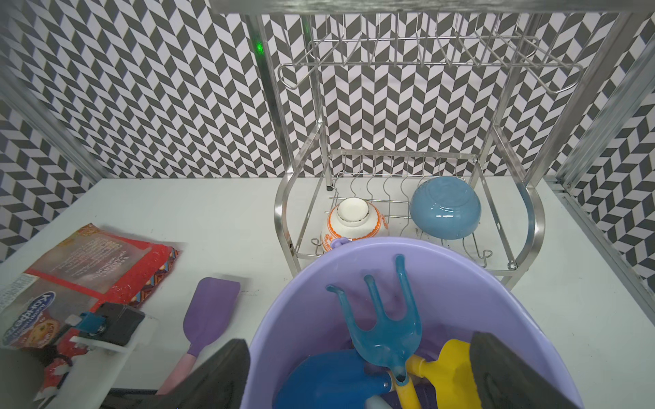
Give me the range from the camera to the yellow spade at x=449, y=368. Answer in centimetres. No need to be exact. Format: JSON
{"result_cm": 22}
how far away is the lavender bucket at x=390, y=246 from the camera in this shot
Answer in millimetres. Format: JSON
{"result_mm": 206}
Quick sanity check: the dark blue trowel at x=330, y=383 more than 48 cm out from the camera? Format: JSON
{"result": false}
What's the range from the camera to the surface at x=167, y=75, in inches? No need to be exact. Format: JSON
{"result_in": 18}
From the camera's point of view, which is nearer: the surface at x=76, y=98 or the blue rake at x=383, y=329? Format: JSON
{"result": "blue rake at x=383, y=329"}
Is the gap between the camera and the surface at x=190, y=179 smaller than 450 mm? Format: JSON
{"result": false}
